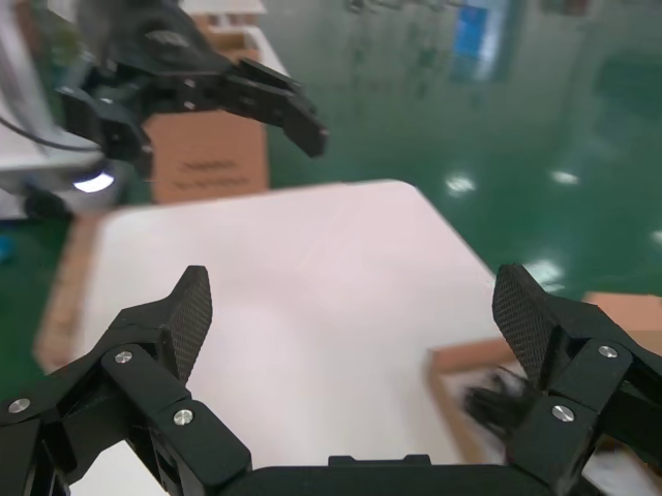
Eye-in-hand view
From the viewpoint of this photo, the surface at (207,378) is 461 millimetres away.
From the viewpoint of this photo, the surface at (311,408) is 443 millimetres away.
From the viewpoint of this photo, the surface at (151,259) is 591 millimetres away.
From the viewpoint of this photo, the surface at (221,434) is 76 millimetres away.
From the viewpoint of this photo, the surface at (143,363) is 94 millimetres away.
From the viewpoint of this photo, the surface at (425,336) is 517 millimetres away.
